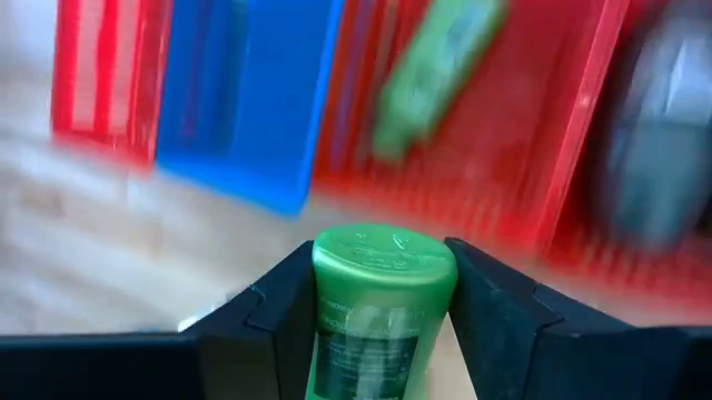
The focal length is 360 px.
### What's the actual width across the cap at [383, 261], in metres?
0.034m

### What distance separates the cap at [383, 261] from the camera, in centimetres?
8.3cm

